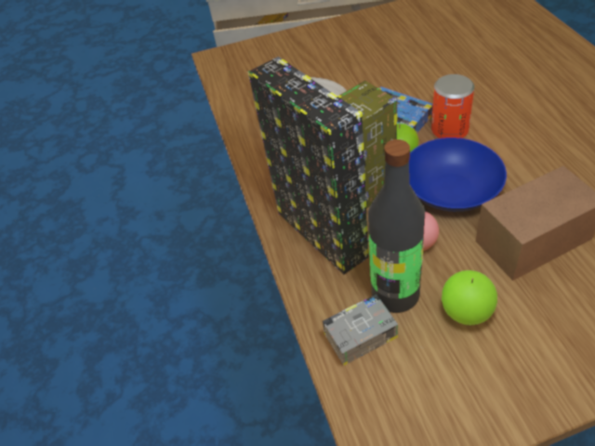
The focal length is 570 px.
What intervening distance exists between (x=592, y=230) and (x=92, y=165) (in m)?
2.06

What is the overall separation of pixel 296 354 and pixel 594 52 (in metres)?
1.14

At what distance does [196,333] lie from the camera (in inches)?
72.07

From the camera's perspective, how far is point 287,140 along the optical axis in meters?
0.83

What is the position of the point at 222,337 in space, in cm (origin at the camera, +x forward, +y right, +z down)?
(180.7, -23.3, 35.9)

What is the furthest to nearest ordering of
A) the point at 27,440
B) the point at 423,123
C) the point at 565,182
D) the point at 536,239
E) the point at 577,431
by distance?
the point at 27,440 > the point at 423,123 > the point at 565,182 > the point at 536,239 > the point at 577,431

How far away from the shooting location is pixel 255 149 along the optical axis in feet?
3.82

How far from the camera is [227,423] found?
1.62 metres

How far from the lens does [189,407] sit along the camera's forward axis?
1.67m

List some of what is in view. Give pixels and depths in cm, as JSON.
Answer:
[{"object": "bowl", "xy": [456, 174], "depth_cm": 104.5}, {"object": "box", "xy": [314, 161], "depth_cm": 78.8}, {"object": "can", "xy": [452, 106], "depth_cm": 104.5}]

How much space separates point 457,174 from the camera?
1.04 metres

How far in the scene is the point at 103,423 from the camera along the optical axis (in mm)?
1669

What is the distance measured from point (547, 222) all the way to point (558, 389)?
0.789 ft

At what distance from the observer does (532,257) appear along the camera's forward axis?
0.86 meters

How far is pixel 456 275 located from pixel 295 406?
0.95 meters

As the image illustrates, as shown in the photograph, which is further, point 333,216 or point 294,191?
point 294,191

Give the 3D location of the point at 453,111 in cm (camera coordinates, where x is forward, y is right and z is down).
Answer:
(105.4, 29.1, -20.8)

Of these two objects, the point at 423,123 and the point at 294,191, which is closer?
the point at 294,191
